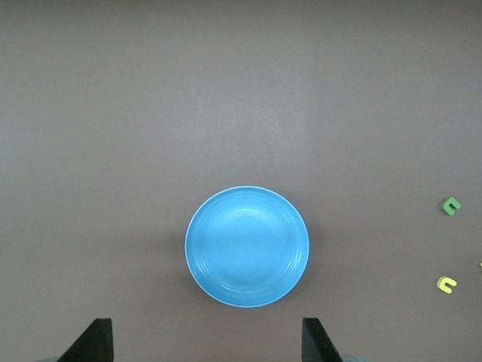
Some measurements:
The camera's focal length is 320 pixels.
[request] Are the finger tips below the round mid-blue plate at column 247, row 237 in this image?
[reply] Yes.
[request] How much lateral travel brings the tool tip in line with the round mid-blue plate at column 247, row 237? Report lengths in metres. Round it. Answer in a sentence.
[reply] The left/right displacement of the round mid-blue plate at column 247, row 237 relative to the tool tip is 0.04 metres right.
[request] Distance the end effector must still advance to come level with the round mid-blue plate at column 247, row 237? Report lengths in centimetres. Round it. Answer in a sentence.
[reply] The remaining forward travel before the fingers are even with the round mid-blue plate at column 247, row 237 is 36 centimetres.
